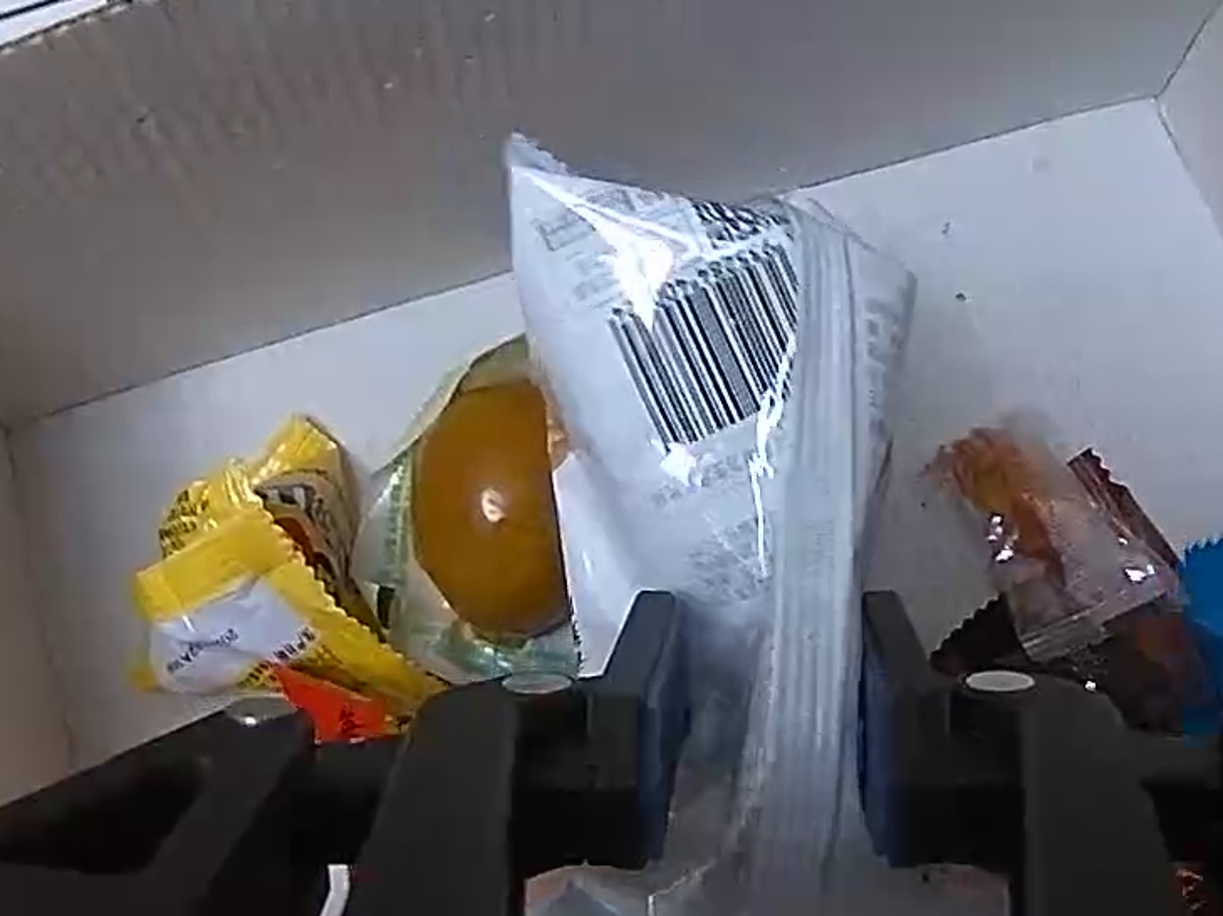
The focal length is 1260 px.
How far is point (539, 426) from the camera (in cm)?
20.4
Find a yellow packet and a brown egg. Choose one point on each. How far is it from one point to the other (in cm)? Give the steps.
Yellow packet: at (235, 601), depth ≈ 18.3 cm
Brown egg: at (487, 504), depth ≈ 20.0 cm
Difference in the image plane ≈ 4.1 cm
Depth difference = 20.0 - 18.3 = 1.7 cm
Total distance = √(difference in the image plane² + depth difference²) = √(4.1² + 1.7²) = 4.4 cm
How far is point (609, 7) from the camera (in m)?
0.19
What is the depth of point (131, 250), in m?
0.19
